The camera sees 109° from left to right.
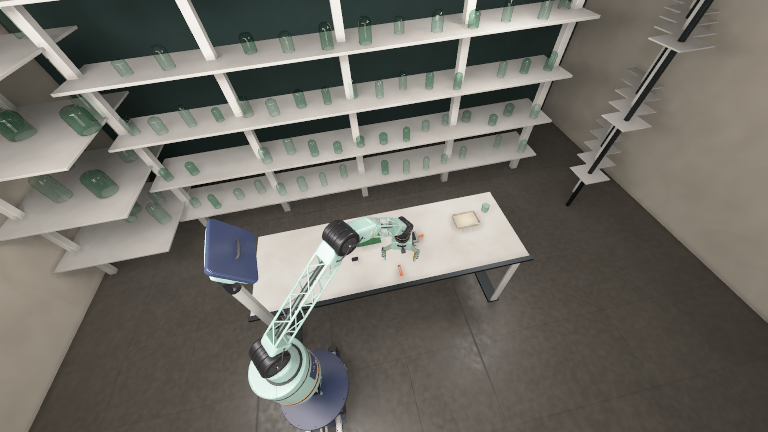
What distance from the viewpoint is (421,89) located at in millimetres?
2524

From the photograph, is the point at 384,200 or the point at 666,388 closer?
the point at 666,388

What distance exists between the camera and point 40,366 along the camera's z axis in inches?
89.75

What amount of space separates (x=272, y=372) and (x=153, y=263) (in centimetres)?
271.9

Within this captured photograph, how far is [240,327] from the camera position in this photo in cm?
253.8

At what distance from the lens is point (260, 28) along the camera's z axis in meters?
2.876

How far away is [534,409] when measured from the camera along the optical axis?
2037mm

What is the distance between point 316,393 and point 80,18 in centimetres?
385.1

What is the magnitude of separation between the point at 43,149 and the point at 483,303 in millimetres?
3595

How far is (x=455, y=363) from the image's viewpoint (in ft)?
7.396

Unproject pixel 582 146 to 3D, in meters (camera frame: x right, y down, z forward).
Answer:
(2.706, -0.947, 3.783)

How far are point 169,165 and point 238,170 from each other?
29.87 inches

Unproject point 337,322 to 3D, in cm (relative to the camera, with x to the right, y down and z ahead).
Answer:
(-42.2, 96.5, 251.6)

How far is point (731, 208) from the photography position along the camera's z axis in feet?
7.857

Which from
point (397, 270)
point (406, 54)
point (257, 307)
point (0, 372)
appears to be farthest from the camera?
point (406, 54)

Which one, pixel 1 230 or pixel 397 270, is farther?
pixel 1 230

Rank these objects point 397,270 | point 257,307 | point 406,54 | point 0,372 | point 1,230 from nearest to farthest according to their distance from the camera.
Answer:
point 257,307
point 397,270
point 0,372
point 1,230
point 406,54

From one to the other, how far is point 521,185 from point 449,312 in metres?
1.920

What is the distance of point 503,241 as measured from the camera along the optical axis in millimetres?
1999

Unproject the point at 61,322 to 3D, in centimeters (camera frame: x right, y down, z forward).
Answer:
(-289.5, 95.6, 249.1)

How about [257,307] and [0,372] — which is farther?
[0,372]

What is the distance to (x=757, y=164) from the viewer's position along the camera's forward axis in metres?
2.191

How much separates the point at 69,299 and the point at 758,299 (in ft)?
20.006
